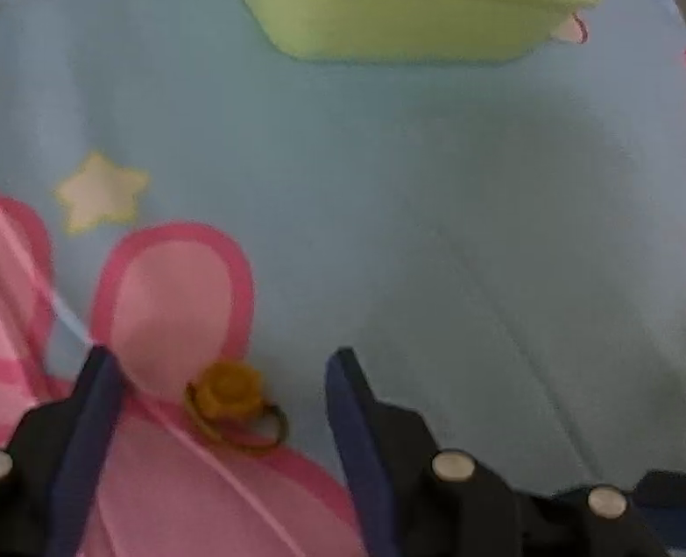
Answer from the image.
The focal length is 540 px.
Input: what depth is point (217, 198) at
Answer in cm. No need to be exact.
Output: around 15 cm
Input: What depth would a depth sensor at the camera report for point (142, 351), in cm? No need to be exact.
Output: around 12 cm
Input: I'm trying to tell which is farther from the camera, point (565, 531) or point (48, 201).
Output: point (48, 201)
